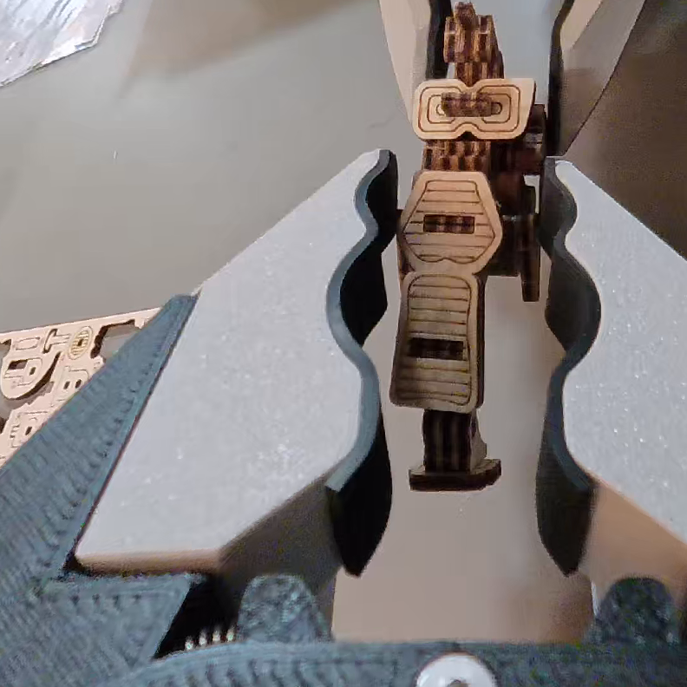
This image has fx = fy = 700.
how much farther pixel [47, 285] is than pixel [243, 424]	0.27 metres
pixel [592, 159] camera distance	0.19 metres
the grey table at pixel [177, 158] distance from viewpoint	0.33 metres
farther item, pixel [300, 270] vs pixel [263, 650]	pixel [300, 270]
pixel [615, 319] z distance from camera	0.09 metres
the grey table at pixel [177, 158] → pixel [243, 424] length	0.27 metres
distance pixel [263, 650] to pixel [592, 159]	0.17 metres
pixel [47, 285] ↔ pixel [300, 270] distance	0.28 metres
